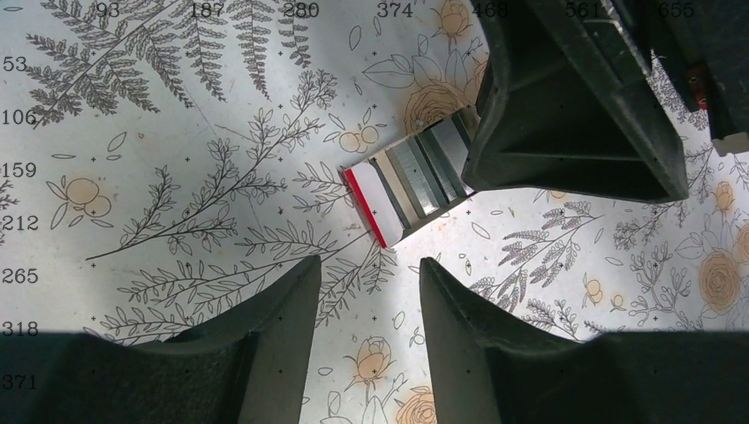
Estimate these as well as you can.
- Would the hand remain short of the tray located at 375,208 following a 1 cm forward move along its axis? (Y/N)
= Y
